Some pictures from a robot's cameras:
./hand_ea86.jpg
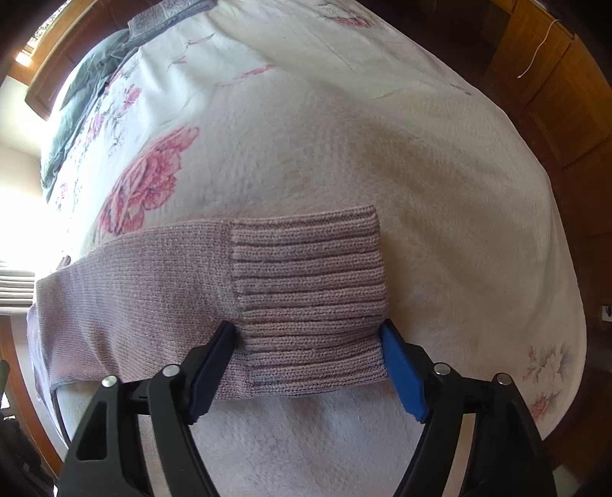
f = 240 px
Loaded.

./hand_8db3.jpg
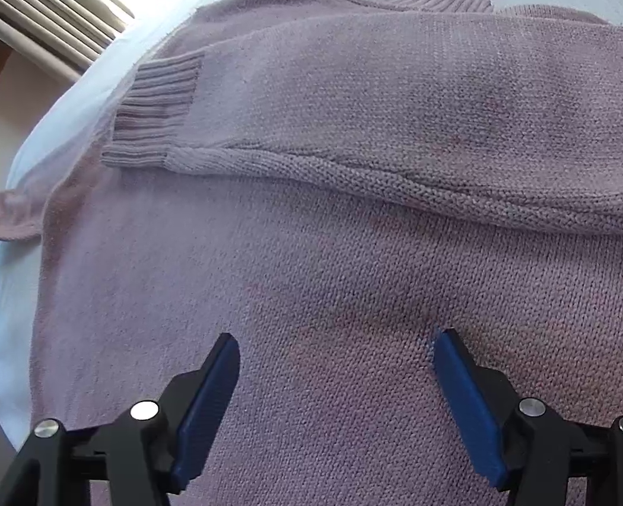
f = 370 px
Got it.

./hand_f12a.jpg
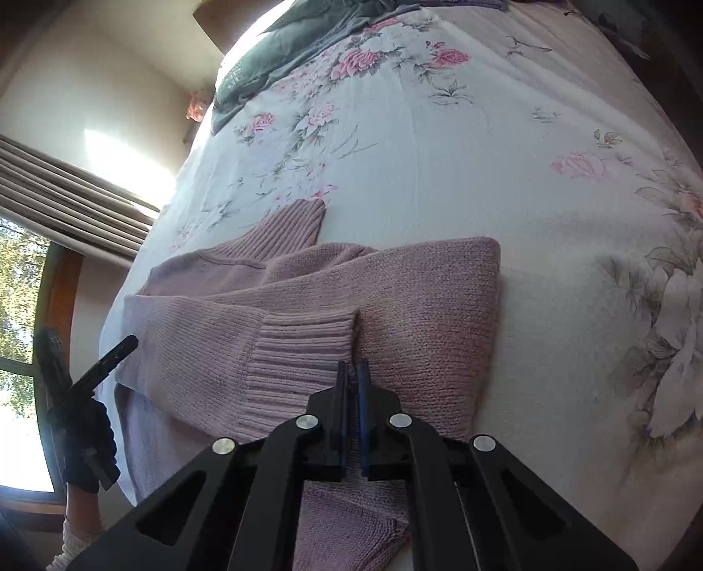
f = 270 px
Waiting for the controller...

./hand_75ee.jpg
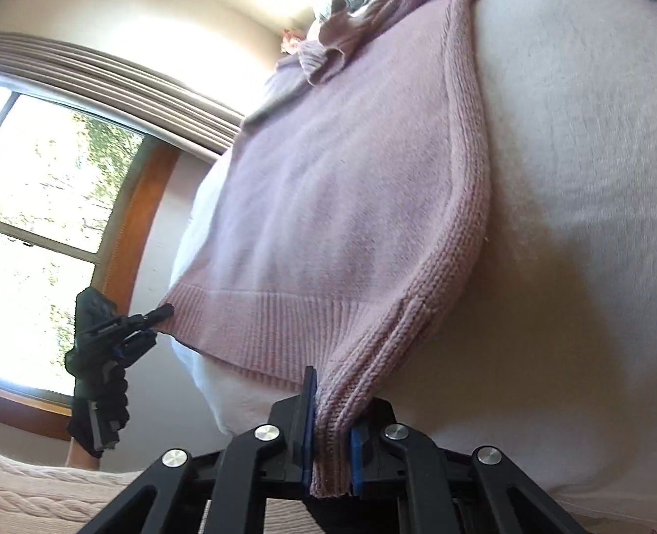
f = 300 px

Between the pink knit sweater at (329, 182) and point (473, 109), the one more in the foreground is point (473, 109).
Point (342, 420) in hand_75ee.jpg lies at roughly 8.2 cm from the camera.
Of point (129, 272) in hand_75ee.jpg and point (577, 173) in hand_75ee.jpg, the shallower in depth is point (577, 173) in hand_75ee.jpg.
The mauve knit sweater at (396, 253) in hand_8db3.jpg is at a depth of 12.9 cm.
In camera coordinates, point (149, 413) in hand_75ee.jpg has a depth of 112.4 cm.
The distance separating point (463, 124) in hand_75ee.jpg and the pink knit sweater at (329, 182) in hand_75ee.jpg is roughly 11.7 cm.
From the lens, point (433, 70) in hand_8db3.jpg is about 14.6 cm away.
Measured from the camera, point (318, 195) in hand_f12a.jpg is 40.1 cm away.
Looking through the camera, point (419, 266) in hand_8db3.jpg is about 12.3 cm away.
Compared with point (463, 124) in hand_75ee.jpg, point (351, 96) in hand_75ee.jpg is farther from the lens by 12.6 cm.
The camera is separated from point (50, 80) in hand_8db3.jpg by 87.5 cm.
